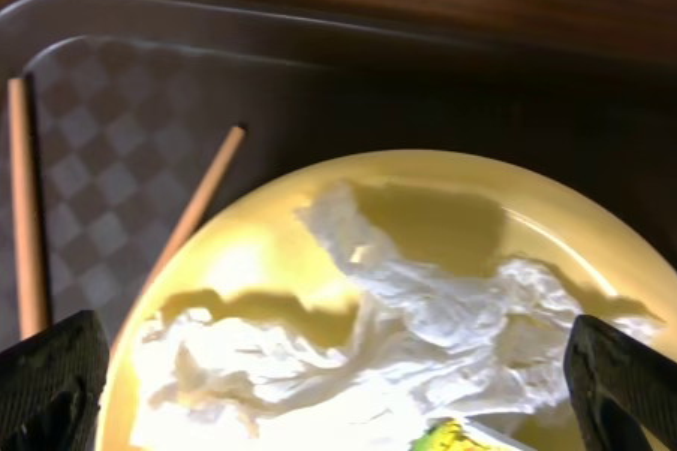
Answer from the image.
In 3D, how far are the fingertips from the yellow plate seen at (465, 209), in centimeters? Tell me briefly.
7.6 centimeters, roughly.
